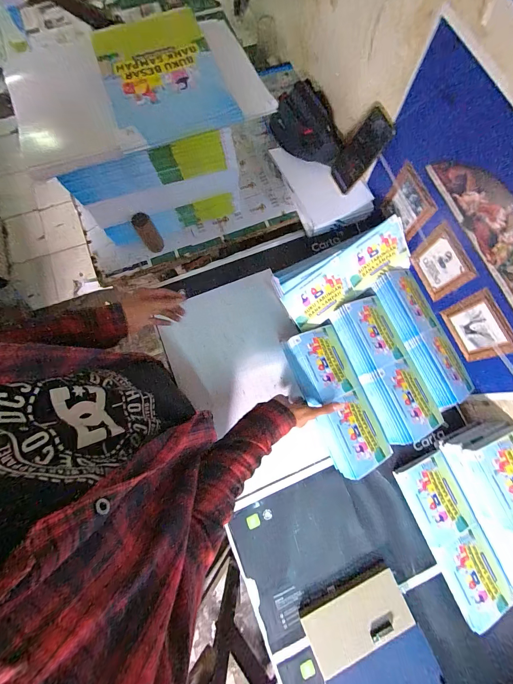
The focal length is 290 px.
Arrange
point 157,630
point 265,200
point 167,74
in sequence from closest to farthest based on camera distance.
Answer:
1. point 157,630
2. point 167,74
3. point 265,200

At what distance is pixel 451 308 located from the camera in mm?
590

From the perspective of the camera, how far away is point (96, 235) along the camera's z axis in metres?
0.766

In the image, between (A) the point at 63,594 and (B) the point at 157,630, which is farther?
(B) the point at 157,630

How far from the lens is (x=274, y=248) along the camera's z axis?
2.579 feet

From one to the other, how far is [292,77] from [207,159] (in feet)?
1.688

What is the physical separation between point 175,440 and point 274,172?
72.5 centimetres

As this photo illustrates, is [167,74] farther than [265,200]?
No

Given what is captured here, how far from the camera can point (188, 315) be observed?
741 mm

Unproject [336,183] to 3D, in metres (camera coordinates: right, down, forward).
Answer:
(0.203, -0.395, 0.693)

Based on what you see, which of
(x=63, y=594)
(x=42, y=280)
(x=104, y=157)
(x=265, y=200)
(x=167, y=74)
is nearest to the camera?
(x=63, y=594)

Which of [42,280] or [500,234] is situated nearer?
[500,234]

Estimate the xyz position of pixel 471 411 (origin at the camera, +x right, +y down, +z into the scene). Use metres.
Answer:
(0.515, 0.165, 0.659)

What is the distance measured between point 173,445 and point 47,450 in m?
0.132

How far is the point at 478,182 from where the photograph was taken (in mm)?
438

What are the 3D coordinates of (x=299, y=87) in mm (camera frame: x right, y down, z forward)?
(117, -667, 731)

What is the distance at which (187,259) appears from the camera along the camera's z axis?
0.755 m

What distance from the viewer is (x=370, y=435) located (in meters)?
0.598

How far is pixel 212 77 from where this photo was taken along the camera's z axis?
54.2cm

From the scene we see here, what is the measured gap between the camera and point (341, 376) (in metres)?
0.623

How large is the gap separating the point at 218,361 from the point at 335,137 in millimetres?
612

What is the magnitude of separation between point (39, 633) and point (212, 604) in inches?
61.23

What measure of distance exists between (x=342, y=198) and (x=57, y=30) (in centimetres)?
116.0
